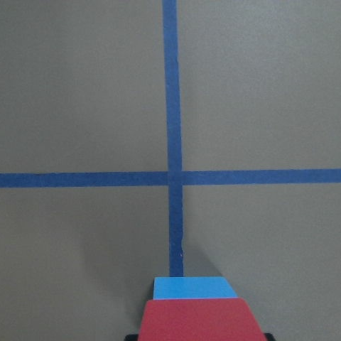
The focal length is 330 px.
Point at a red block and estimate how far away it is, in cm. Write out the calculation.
Pixel: (197, 319)
Edges: (143, 319), (255, 319)
Size in the image = 255 - 143 = 112 px
True size ≈ 5.2 cm
Distance from the camera = focal length * true size / size in the image = 330 * 5.2 / 112 = 15.3 cm
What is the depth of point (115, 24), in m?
0.234
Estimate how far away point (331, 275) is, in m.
0.236
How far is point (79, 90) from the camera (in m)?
0.233
